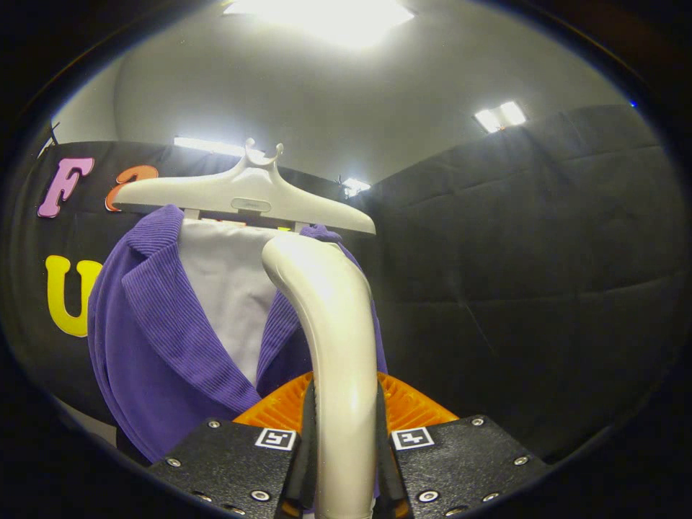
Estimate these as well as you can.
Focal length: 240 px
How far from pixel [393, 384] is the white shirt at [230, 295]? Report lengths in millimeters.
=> The distance is about 183 millimeters.
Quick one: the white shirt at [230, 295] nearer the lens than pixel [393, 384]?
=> no
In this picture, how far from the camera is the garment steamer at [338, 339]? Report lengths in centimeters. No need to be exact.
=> About 12 centimeters from the camera.
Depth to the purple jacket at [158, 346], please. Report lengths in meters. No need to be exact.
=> The camera is 0.14 meters from the purple jacket at [158, 346].
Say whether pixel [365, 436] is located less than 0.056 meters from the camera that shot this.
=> no
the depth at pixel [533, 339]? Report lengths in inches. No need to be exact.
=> I'd estimate 16 inches.
